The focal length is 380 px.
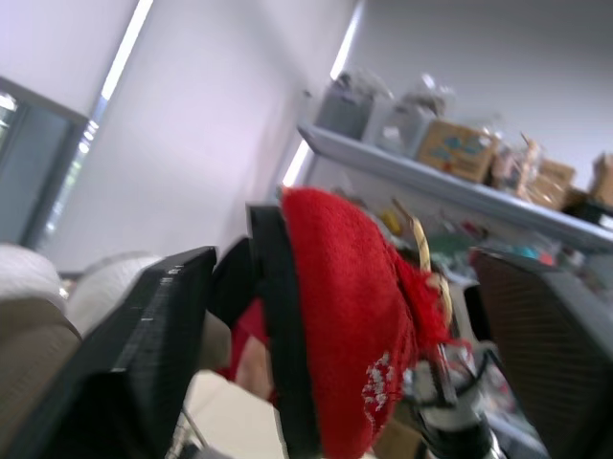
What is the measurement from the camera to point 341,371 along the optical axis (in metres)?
0.096

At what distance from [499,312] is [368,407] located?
0.043 metres

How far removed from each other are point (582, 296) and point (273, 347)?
69 mm

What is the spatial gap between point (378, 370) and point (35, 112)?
1.018 metres

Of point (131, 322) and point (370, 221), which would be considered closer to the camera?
point (131, 322)

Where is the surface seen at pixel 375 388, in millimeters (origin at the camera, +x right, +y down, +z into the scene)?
(18, 44, 100)

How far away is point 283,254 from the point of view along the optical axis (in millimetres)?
103

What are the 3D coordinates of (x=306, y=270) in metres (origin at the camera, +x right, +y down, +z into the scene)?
(-0.001, 0.012, 0.101)

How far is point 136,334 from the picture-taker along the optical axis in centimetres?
6.2

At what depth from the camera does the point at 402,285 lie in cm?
12.2

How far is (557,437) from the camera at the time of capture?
68mm

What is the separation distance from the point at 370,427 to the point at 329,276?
0.043 meters

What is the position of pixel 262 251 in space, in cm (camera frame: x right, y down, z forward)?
(-1.3, 0.7, 10.3)

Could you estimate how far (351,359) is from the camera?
0.319ft

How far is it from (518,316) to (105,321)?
0.082 metres

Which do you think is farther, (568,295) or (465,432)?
(465,432)

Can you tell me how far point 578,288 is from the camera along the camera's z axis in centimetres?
7.0

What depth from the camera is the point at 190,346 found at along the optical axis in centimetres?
8.1

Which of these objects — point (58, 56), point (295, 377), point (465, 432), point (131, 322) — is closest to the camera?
point (131, 322)

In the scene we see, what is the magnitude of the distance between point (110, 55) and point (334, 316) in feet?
3.495

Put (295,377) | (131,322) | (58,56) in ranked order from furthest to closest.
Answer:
(58,56) > (295,377) > (131,322)

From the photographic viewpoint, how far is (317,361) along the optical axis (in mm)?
96

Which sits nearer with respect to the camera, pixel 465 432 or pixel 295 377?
pixel 295 377
